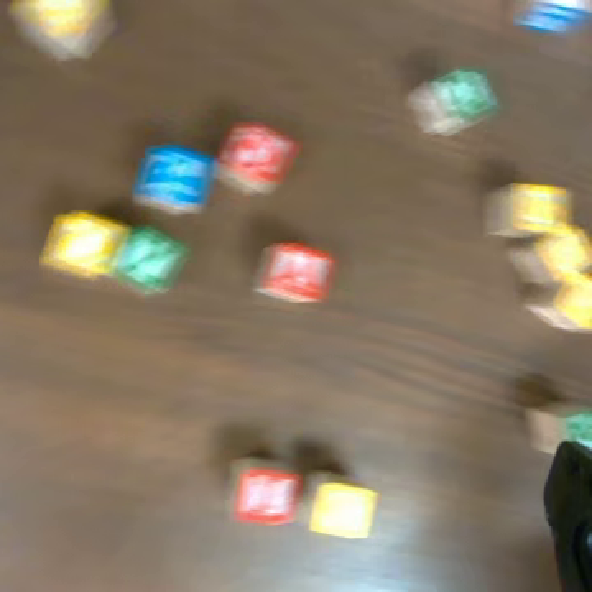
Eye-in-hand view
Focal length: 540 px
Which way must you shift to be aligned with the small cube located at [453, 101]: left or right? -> right
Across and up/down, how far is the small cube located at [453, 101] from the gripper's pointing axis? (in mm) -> right by 135 mm and up by 33 mm
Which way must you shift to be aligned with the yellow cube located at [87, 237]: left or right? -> left
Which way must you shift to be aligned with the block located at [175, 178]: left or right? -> left
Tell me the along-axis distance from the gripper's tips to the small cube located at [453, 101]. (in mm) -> 306 mm
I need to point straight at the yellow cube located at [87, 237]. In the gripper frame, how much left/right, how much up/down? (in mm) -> left by 95 mm and down by 34 mm
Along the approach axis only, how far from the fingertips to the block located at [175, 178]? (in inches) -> 9.8 in
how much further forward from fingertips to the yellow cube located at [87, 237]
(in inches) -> 8.8 in
